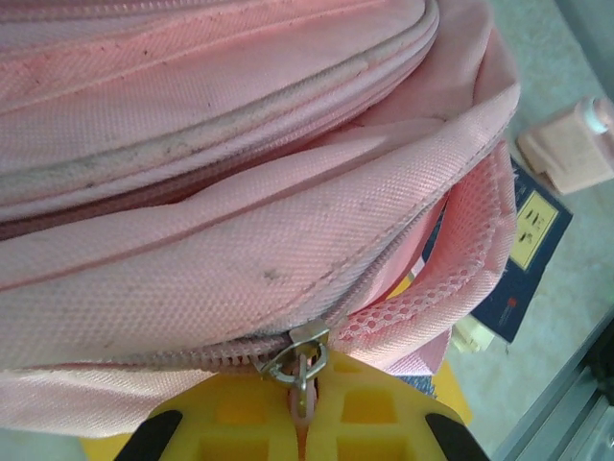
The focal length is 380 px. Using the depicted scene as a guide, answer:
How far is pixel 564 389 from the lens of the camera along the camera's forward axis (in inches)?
13.19

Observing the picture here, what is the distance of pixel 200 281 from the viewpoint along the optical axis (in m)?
0.078

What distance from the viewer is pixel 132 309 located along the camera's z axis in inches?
2.91

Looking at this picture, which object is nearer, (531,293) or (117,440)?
(117,440)

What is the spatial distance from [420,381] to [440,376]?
0.061 feet

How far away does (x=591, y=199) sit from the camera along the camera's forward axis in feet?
1.460

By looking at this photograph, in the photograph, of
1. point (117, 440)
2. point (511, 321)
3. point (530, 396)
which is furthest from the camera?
point (530, 396)

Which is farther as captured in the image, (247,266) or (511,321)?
(511,321)

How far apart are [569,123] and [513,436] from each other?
0.285m

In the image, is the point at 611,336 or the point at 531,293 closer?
the point at 531,293

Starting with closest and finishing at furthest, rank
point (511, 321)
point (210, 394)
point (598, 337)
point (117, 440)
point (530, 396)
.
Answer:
point (210, 394), point (117, 440), point (511, 321), point (530, 396), point (598, 337)

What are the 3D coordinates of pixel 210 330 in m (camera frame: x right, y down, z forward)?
(-0.019, 0.020, 0.079)

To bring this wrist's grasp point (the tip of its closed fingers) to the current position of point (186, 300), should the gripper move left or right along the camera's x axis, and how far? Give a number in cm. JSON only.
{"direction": "left", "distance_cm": 2.4}

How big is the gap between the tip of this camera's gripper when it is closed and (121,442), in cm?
13.2

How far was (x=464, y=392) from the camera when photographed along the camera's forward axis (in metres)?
0.284

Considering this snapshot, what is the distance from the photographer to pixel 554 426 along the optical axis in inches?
12.47

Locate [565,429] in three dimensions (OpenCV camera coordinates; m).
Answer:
(0.228, 0.169, 0.322)

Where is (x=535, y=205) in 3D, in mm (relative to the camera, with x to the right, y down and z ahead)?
(217, -26, 345)

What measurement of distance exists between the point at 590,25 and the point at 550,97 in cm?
23.9

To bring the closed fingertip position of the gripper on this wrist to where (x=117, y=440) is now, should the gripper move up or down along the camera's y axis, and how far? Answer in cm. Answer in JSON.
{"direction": "down", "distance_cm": 6.1}

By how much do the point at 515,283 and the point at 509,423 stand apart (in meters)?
0.112

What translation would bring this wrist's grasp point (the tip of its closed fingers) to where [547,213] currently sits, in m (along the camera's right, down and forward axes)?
(0.226, -0.053, 0.250)

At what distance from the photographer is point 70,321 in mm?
71

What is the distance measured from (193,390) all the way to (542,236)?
34.6 centimetres

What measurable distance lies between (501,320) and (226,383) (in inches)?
9.80

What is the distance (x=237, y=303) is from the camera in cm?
8.0

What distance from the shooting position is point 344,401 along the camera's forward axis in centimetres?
7.1
